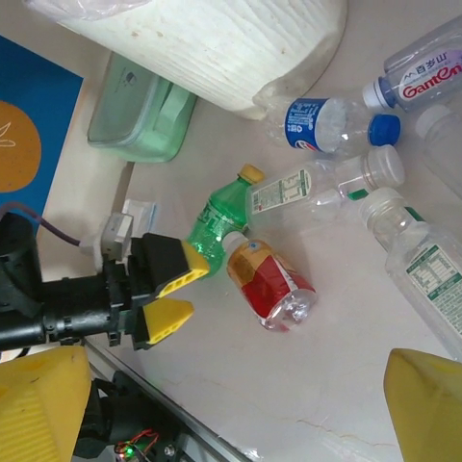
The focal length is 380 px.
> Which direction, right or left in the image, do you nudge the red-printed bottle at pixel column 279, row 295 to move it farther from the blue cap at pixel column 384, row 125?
Left.
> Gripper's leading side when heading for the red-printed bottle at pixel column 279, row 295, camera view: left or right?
Right.
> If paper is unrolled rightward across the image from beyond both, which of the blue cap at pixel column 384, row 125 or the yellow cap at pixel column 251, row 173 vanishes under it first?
The yellow cap.
